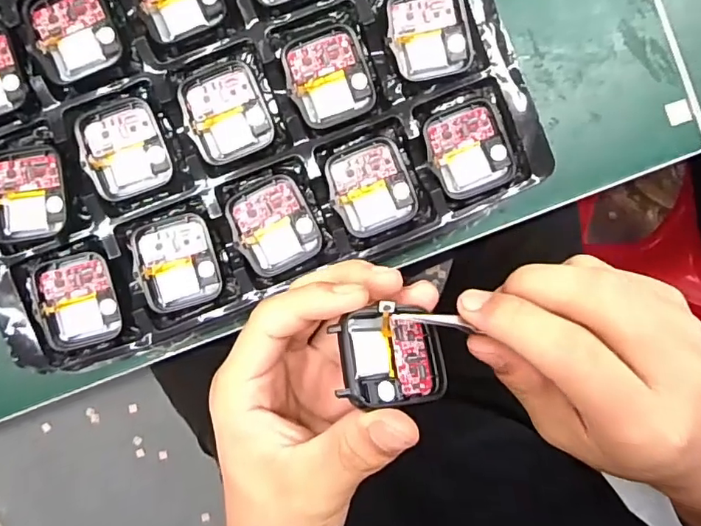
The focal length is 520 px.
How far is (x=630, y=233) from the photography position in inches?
43.76

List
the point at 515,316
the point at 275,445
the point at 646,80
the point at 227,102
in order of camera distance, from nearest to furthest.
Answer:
the point at 515,316 < the point at 275,445 < the point at 227,102 < the point at 646,80

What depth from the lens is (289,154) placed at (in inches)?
9.67

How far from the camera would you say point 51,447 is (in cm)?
107.7

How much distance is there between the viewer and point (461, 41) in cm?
23.9

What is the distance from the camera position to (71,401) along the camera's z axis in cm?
107.8

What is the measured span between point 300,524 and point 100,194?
16.6 cm

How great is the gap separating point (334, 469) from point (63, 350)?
0.472ft

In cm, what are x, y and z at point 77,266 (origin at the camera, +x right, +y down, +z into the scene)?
(-12.9, 0.1, 24.6)

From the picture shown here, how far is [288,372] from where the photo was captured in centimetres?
23.9

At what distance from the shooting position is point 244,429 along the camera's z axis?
0.721ft

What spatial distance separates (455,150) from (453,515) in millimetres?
264

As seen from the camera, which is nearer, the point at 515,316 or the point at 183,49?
the point at 515,316

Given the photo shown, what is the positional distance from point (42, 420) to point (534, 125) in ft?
3.770

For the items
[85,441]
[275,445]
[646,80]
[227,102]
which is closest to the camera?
[275,445]

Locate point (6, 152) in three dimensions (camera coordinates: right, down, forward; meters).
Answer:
(-0.161, -0.052, 0.240)

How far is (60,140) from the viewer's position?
234 mm

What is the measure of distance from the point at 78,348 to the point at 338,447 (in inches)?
5.50

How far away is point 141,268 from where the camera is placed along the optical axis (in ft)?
0.804

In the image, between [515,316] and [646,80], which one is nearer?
[515,316]

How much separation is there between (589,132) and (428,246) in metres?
0.141

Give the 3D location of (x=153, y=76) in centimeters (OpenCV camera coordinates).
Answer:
(-9.1, -8.6, 23.4)

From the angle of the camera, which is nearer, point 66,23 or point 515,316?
point 515,316
